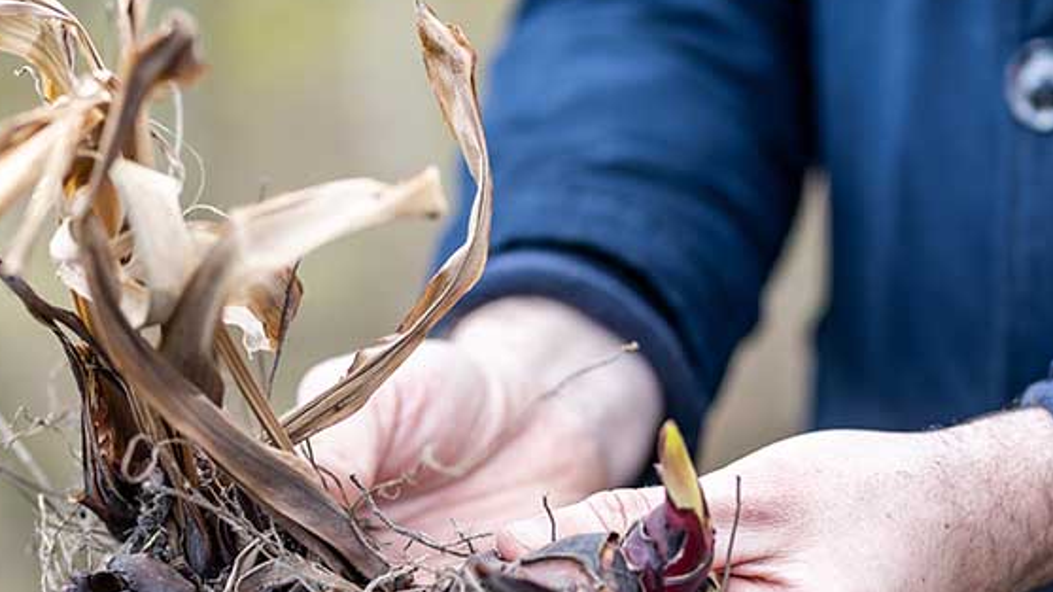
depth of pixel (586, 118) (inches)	32.3
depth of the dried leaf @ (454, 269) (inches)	27.0
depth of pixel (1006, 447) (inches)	25.8
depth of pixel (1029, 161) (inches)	30.5
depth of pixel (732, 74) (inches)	34.0
